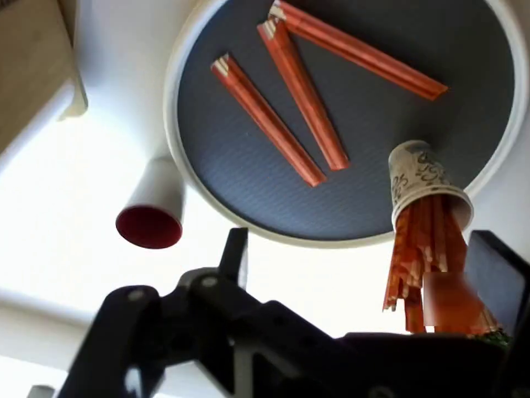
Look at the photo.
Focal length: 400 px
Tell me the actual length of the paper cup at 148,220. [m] 0.113 metres
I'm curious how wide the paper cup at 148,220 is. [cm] 7.1 centimetres
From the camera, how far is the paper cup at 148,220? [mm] 553 millimetres
